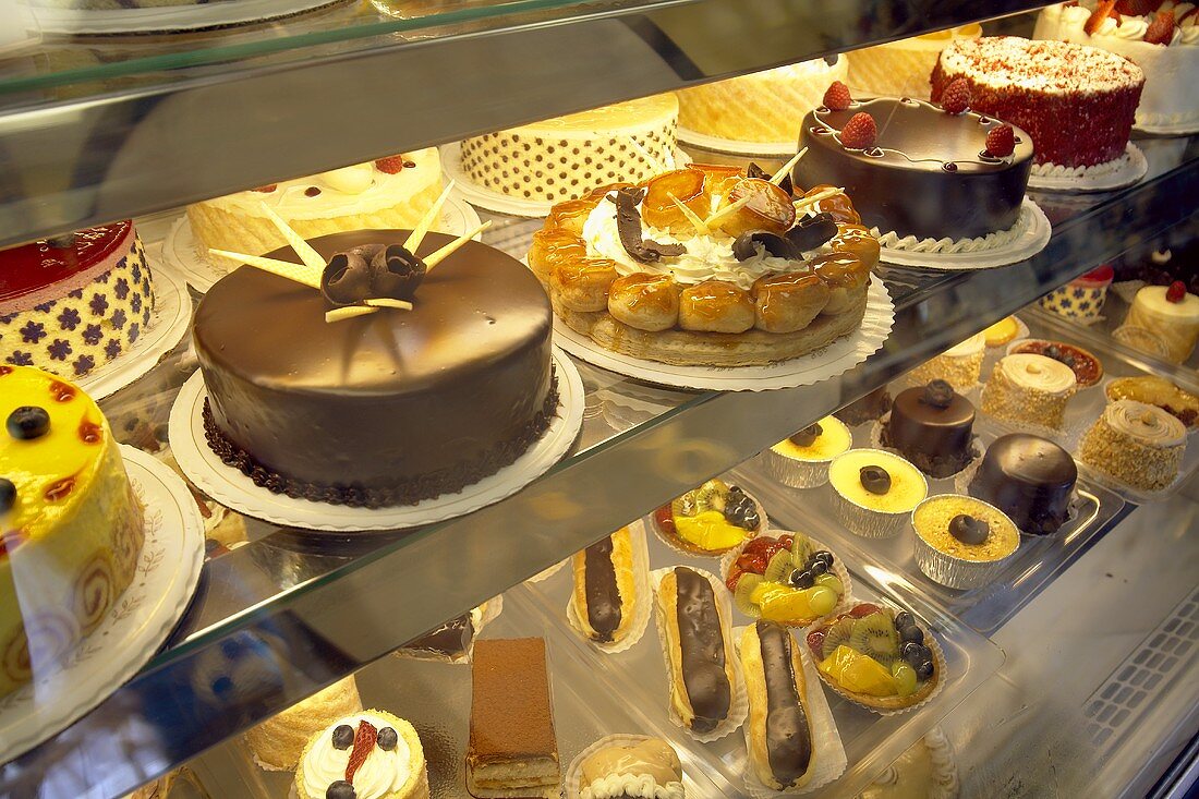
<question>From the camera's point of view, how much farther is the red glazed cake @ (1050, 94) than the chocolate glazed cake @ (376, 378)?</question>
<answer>0.591 meters</answer>
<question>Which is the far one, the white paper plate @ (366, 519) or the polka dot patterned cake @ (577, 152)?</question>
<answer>the polka dot patterned cake</answer>
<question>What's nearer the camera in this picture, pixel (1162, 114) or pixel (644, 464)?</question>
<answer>pixel (644, 464)</answer>
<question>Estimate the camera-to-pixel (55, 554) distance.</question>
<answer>0.814 meters</answer>
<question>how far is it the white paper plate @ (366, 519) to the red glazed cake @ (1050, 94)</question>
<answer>0.976 meters</answer>
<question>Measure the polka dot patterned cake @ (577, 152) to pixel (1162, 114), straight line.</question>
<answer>0.775 meters</answer>
